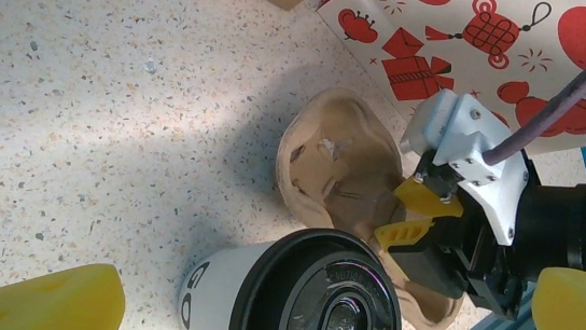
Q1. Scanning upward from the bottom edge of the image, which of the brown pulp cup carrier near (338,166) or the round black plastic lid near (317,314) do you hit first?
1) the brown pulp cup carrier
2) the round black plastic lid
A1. 2) the round black plastic lid

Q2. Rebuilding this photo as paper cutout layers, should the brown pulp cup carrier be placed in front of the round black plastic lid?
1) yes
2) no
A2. 2) no

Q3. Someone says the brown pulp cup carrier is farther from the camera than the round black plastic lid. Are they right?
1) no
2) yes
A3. 2) yes

